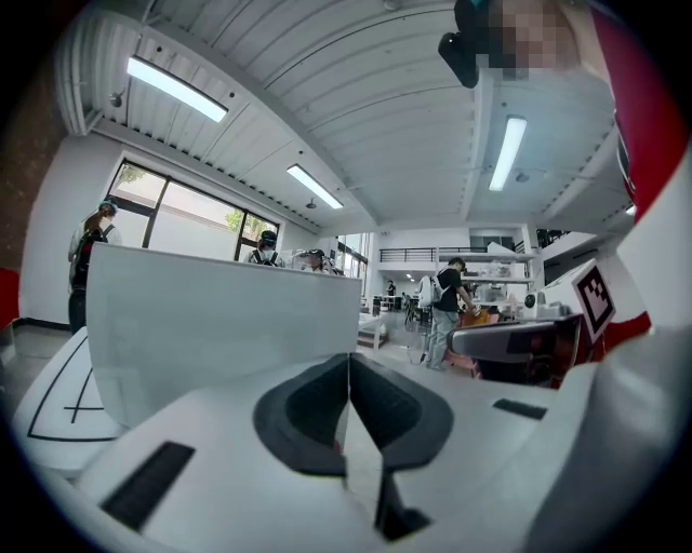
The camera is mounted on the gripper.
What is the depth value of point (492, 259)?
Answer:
~8.0 ft
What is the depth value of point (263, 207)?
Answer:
~10.6 ft
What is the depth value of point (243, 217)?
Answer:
~10.1 ft
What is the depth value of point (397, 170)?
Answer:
~7.3 ft
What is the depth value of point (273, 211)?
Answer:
~11.3 ft
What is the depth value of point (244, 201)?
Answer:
~9.3 ft
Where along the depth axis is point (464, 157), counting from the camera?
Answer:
~5.5 ft
